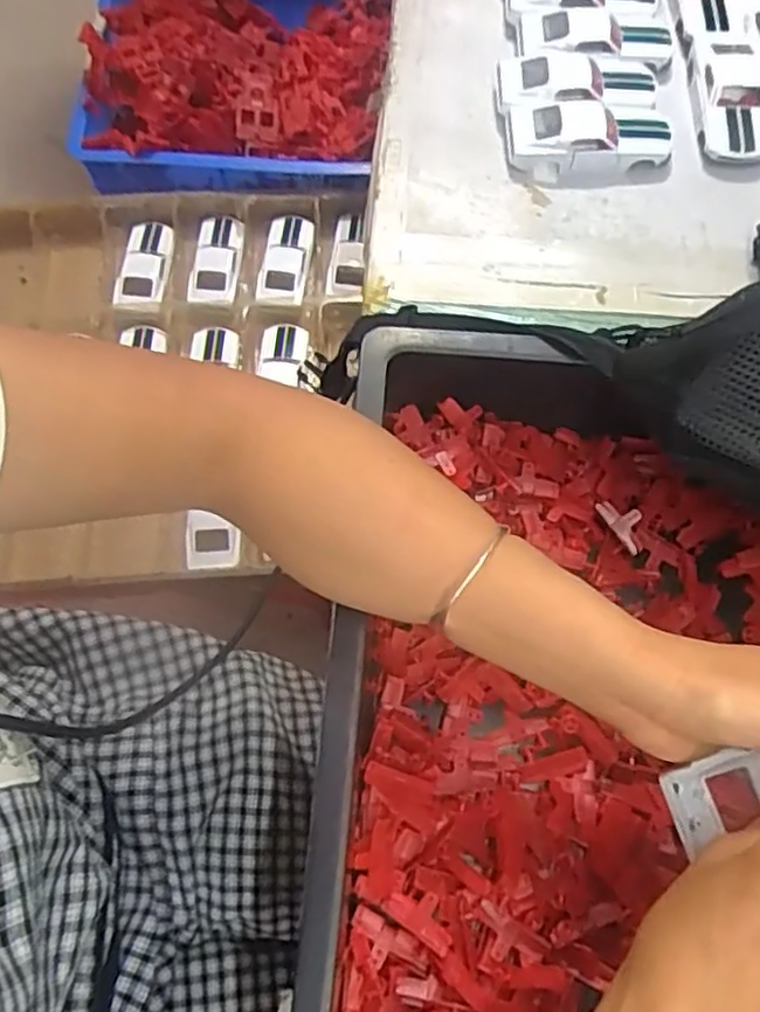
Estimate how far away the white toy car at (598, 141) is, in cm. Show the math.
Endpoints: (505, 139), (672, 132)
Physical size ≈ 13.4 cm
Size in pixels = √((672 - 505)² + (139 - 132)²) = 167 px
Focal length ≈ 760 px
Depth = focal length × physical size / size in pixels = 760 × 13.4 / 167 = 61.0 cm
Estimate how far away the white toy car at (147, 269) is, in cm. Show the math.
Endpoints: (157, 221), (135, 306)
Physical size ≈ 10.0 cm
Size in pixels = √((157 - 135)² + (306 - 221)²) = 88 px
Depth = focal length × physical size / size in pixels = 760 × 10.0 / 88 = 86.4 cm
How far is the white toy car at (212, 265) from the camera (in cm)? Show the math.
Endpoints: (224, 216), (209, 303)
Physical size ≈ 10.1 cm
Size in pixels = √((224 - 209)² + (303 - 216)²) = 88 px
Depth = focal length × physical size / size in pixels = 760 × 10.1 / 88 = 87.2 cm
